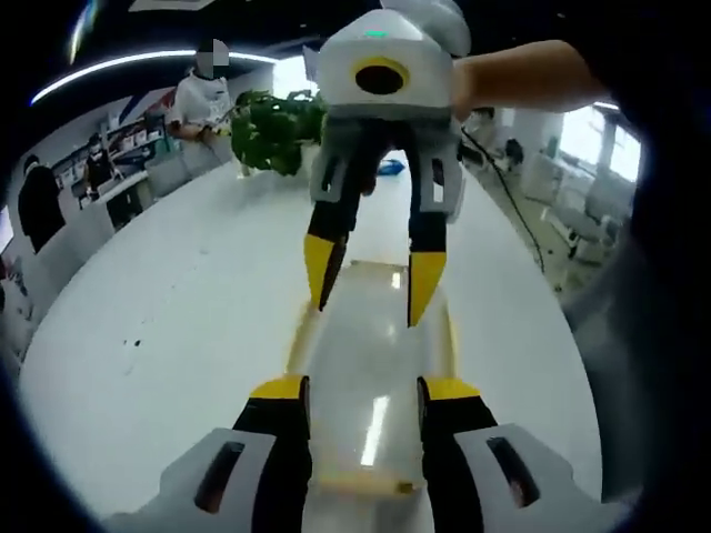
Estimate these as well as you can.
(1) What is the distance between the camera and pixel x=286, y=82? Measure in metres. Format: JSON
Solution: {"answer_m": 4.035}
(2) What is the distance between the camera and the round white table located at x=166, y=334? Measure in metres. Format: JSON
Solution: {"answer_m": 0.215}
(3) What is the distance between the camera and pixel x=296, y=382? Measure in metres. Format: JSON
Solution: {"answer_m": 0.095}
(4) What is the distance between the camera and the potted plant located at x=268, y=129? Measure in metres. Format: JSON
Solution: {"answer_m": 0.463}
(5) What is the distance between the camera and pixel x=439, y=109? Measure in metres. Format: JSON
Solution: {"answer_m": 0.105}
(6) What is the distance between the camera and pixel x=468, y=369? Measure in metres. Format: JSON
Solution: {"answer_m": 0.203}
